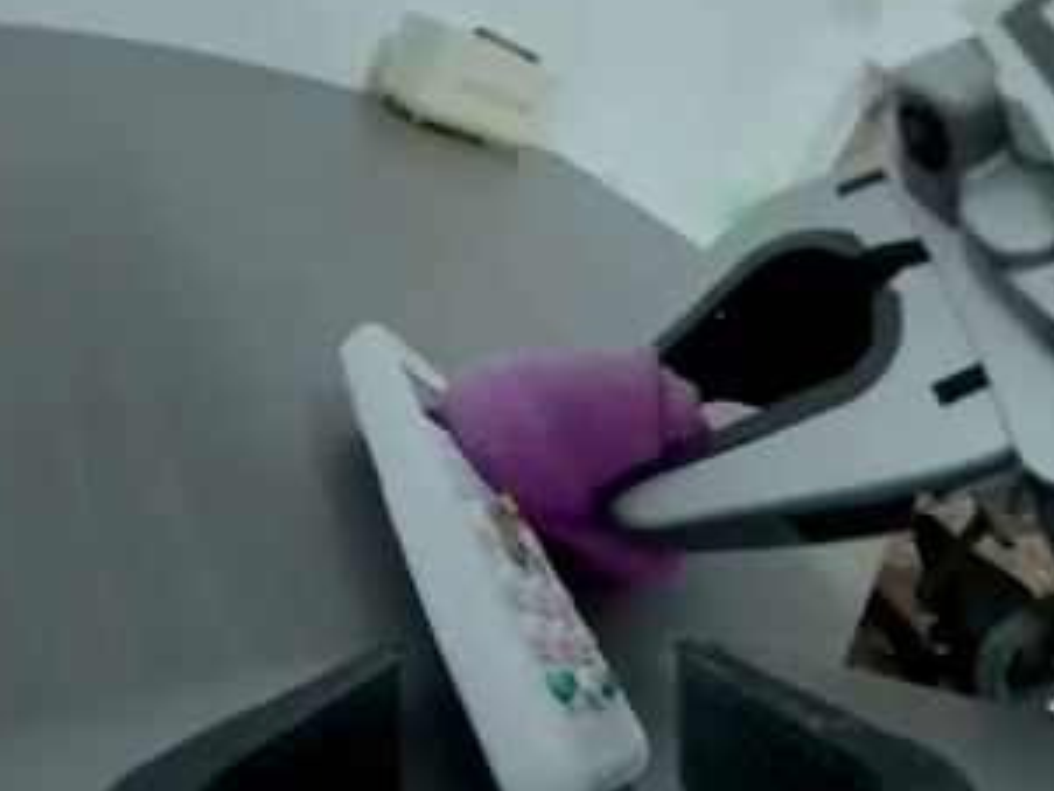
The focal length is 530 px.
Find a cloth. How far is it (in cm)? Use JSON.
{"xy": [544, 425], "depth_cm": 12.9}
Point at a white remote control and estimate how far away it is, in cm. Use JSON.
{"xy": [562, 736], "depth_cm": 7.8}
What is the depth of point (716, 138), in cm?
127.4
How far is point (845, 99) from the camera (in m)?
1.350
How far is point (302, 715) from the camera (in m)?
0.059
